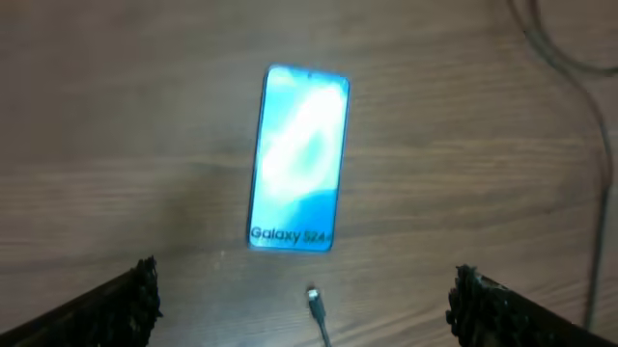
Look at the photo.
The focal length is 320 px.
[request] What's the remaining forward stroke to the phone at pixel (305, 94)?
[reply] 7.9 in
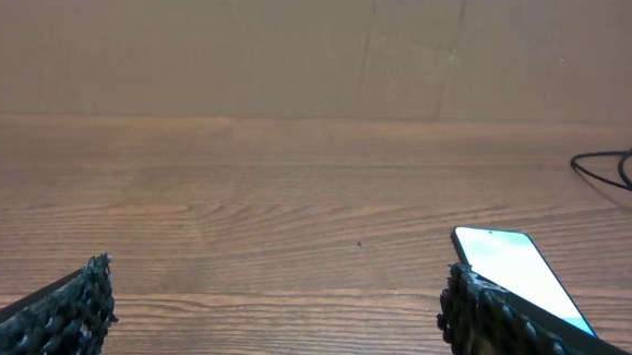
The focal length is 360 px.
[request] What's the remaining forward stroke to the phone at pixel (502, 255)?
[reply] 7.4 in
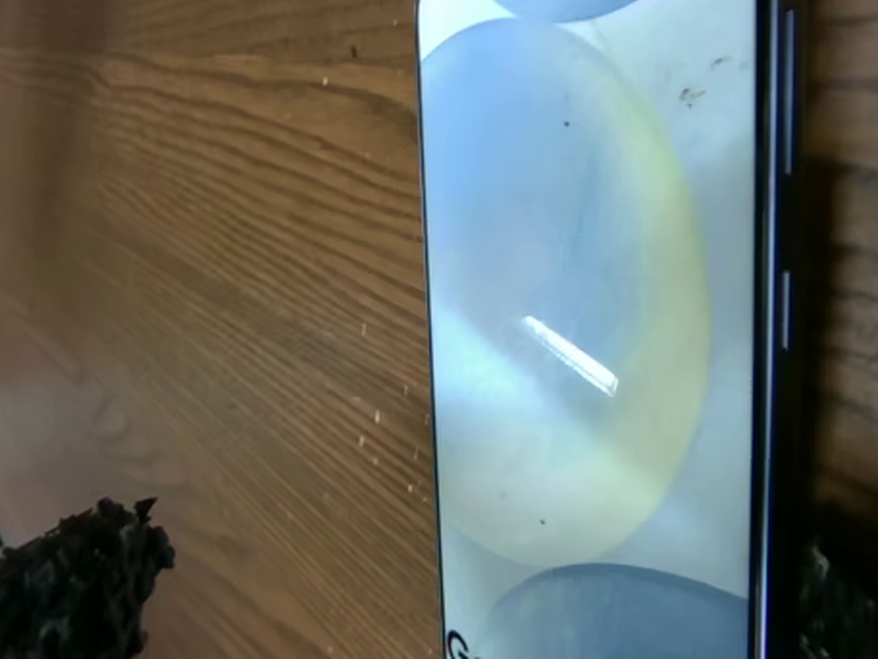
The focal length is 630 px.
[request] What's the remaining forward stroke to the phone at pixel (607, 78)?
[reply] 1.1 in
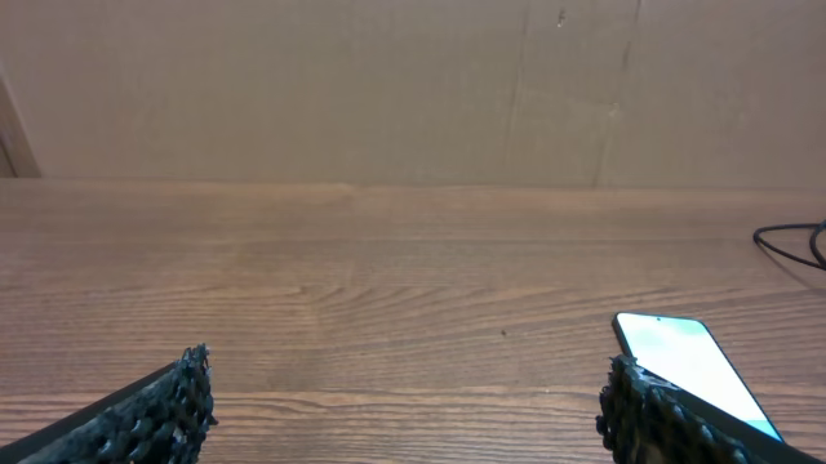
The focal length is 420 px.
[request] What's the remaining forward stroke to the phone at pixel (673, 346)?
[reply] 7.4 in
